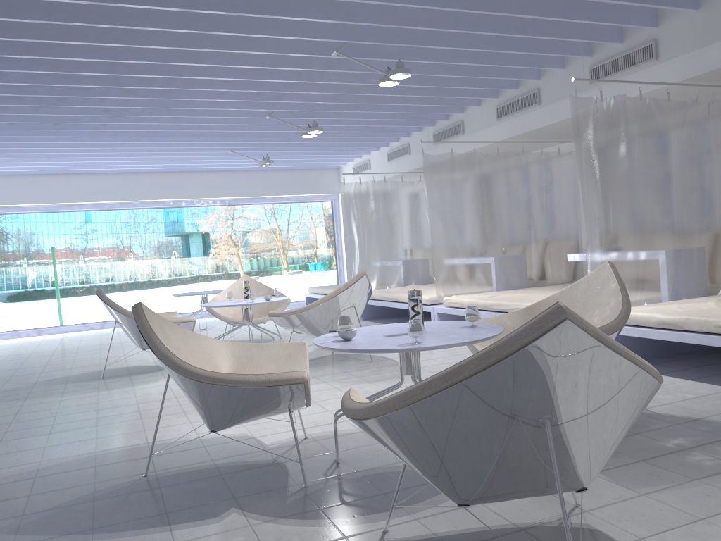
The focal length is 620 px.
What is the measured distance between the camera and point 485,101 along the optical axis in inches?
274

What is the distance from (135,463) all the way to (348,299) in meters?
2.48

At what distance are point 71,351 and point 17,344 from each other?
173 cm

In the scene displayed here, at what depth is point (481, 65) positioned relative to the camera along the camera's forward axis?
5.45 m

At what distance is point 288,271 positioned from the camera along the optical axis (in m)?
12.8

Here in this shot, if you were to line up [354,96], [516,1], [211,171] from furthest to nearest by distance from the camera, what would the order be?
[211,171]
[354,96]
[516,1]

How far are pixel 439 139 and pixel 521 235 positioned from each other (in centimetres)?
187

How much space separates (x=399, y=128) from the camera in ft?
27.0

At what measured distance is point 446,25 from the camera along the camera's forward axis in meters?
4.49

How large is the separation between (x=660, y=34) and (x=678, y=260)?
1743 mm

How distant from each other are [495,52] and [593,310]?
3.07 m

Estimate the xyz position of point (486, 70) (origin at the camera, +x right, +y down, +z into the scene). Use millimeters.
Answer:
(1179, -1879, 5856)

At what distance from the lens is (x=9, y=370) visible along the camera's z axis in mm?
6154

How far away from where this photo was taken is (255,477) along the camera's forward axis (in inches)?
102

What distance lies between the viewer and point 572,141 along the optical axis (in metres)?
7.00

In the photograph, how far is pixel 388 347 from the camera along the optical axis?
7.76 ft

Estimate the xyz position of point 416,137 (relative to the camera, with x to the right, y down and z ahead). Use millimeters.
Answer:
(763, -1809, 8510)

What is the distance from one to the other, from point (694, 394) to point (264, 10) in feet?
11.2

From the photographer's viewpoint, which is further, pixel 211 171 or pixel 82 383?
pixel 211 171

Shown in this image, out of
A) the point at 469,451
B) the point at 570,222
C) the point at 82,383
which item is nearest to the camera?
the point at 469,451

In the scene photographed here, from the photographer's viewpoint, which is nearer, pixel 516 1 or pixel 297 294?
pixel 516 1

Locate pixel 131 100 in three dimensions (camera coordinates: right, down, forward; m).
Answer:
(-2.19, -1.63, 5.98)

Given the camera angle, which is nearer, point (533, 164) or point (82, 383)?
point (82, 383)
